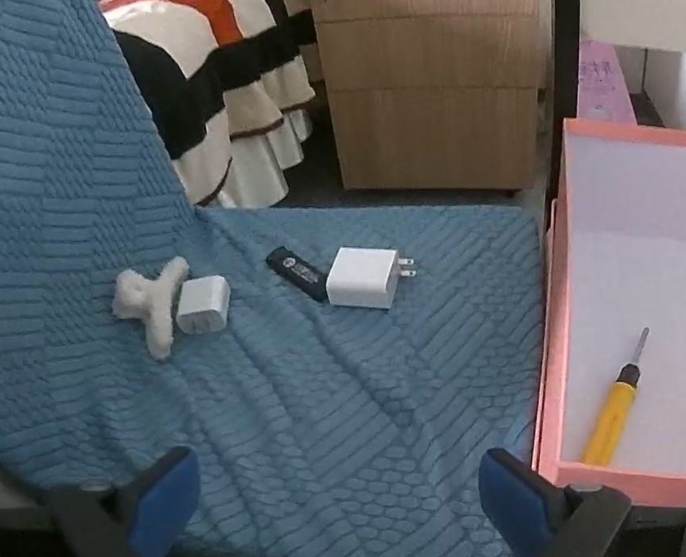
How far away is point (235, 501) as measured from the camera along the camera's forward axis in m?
0.391

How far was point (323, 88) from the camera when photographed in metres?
1.224

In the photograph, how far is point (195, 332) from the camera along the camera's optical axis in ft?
1.700

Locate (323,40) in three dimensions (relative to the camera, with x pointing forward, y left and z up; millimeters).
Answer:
(1036, 35, 441)

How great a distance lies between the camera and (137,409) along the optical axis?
467mm

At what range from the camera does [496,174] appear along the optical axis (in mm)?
1195

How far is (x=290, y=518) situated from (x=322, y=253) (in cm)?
27.0

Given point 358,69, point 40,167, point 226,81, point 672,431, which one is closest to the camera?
point 672,431

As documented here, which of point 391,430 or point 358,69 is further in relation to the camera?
point 358,69

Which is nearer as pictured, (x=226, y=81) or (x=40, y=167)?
(x=40, y=167)

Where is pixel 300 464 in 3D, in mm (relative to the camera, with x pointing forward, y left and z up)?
(403, 30, -131)

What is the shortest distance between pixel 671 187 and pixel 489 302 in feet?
0.666

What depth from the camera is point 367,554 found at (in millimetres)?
348

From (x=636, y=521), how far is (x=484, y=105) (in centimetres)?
109.5

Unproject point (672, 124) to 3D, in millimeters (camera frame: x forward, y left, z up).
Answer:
(1190, -759, 366)

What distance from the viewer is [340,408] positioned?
0.435m

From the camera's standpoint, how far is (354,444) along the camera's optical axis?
1.346 ft

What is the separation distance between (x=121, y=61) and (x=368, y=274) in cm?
31.8

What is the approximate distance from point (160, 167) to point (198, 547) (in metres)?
0.385

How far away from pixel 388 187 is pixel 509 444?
92.4 centimetres

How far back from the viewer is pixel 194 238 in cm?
62.1

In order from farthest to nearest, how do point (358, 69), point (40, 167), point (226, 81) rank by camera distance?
point (358, 69) → point (226, 81) → point (40, 167)
